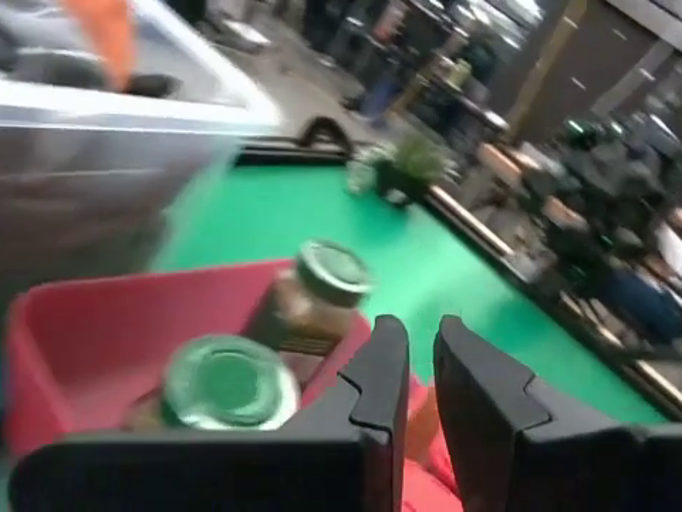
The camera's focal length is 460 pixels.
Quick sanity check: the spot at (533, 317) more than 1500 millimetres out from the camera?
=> No
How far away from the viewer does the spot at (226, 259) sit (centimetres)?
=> 39.9 centimetres
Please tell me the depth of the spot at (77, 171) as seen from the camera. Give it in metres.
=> 0.196 metres
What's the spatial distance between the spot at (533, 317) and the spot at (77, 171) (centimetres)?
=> 64.8 centimetres
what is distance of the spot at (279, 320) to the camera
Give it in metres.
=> 0.254 metres
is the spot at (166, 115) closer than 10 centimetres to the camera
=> No
